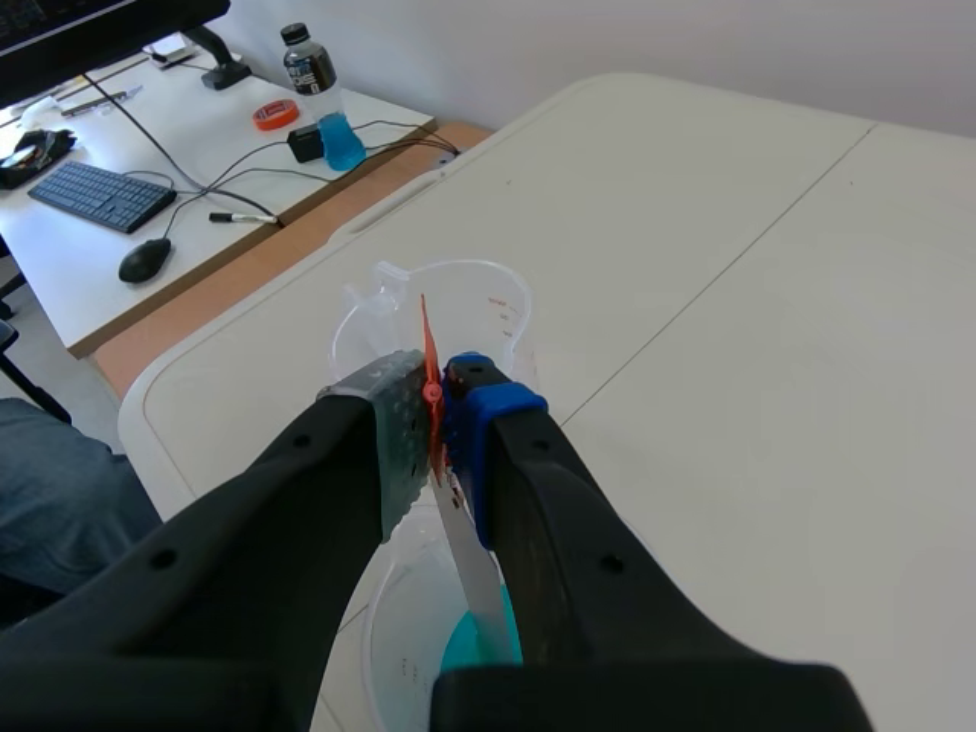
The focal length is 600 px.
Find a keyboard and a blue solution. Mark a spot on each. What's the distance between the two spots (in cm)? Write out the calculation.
Keyboard: at (110, 199), depth: about 111.1 cm
Blue solution: at (343, 148), depth: about 102.1 cm
Gap across the image: about 46.9 cm
Depth gap = 111.1 - 102.1 = 9.0 cm
Straight-line distance = sqrt(gap across the image^2 + depth gap^2) = sqrt(46.9^2 + 9.0^2) = 47.8 cm
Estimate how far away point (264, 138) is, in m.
1.179
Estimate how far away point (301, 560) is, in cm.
8.2
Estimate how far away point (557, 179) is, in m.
0.480
